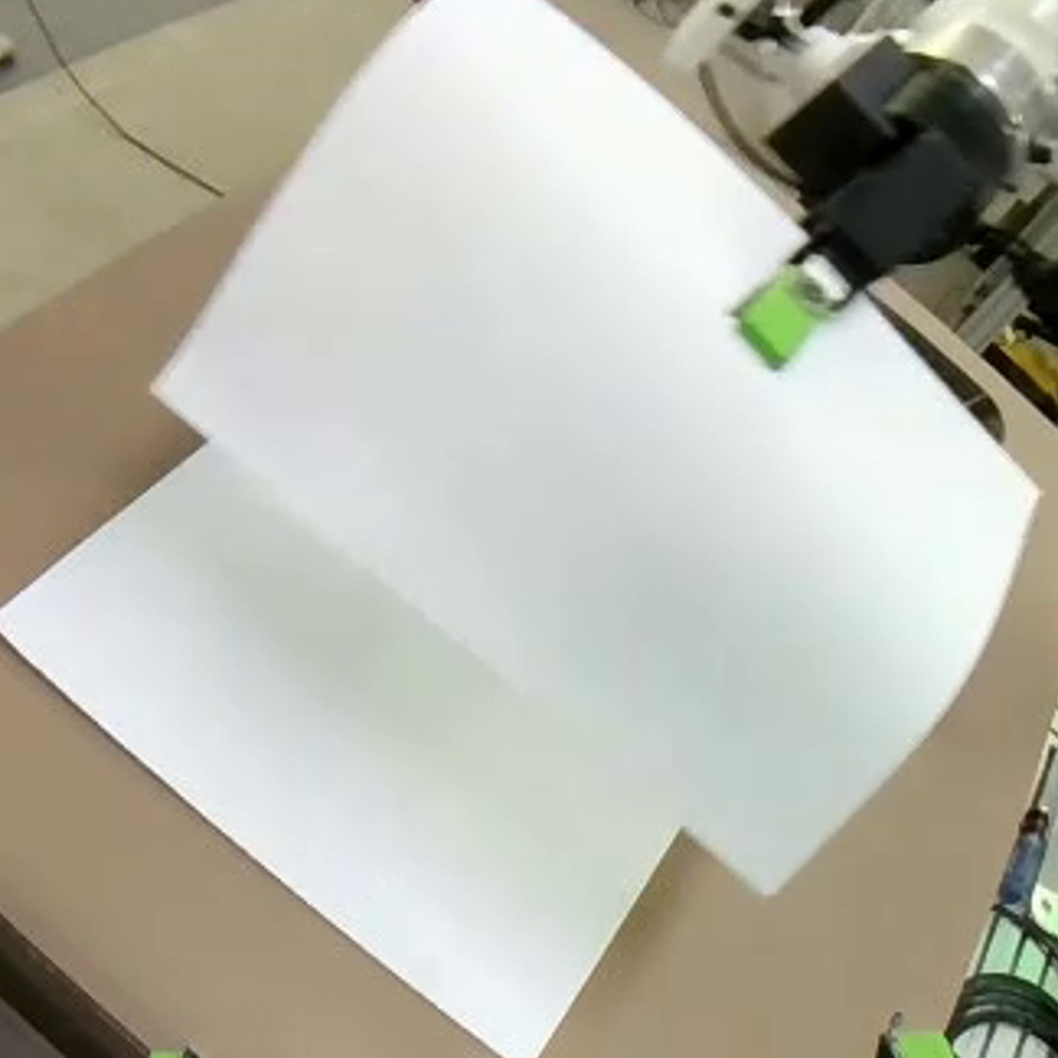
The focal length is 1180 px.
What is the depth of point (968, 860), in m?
0.633
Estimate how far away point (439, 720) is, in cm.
53.6
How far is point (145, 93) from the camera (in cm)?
195.8
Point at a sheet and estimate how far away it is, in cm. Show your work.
Pixel: (439, 811)
Endpoints: (93, 537), (606, 947)
Size in the image = √((606 − 93)² + (947 − 537)²) = 657 px
Real size ≈ 29.4 cm
Distance = focal length × real size ÷ size in the image = 1180 × 29.4 ÷ 657 = 52.8 cm
